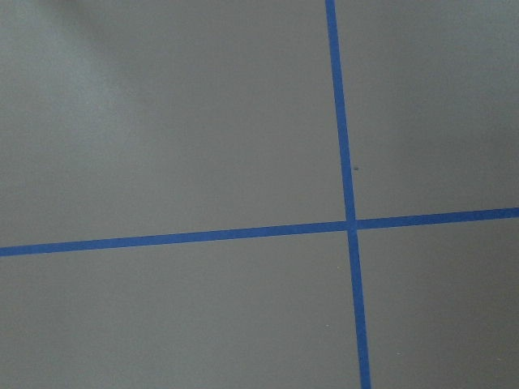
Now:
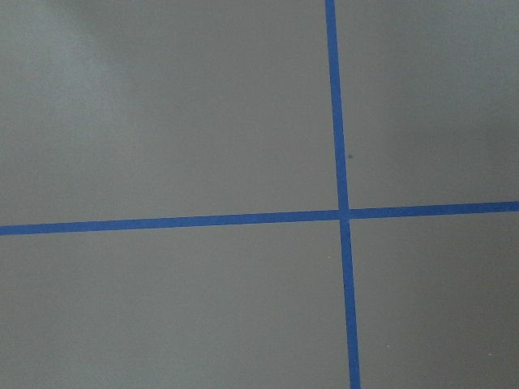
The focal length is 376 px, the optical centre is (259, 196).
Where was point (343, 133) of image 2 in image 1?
[348, 146]
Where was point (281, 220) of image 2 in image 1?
[290, 232]
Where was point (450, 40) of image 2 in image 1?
[449, 51]
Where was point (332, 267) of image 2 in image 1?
[341, 277]
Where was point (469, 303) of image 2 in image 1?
[477, 309]
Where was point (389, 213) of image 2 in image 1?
[396, 223]
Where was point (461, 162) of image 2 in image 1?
[465, 170]
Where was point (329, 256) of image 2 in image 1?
[338, 266]
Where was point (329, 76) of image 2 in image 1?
[332, 91]
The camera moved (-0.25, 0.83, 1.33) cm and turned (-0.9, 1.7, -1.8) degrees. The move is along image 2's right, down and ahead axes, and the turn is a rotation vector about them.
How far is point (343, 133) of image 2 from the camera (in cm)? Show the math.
In image 1: (348, 146)
Lens distortion: small
Corrected for the turn = (348, 146) rotated by (0.9, -1.7, 1.8) degrees = (338, 143)
Parallax in y = 143 - 133 = 10 px
Pixels from centre = 143 - 196 = -53 px
Depth = (focal length * move down - pixels from centre * move ahead) / parallax = (376 * 0.83 - (-53) * 1.33) / 10 = (312.08 - (-70.49)) / 10 = 382.57 / 10 = 38.3 cm
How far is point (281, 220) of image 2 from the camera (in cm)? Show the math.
In image 1: (290, 232)
Lens distortion: small
Corrected for the turn = (290, 232) rotated by (0.9, -1.7, 1.8) degrees = (278, 227)
Parallax in y = 227 - 220 = 7 px, too small to triangulate
Depth ≈ 38.6 cm
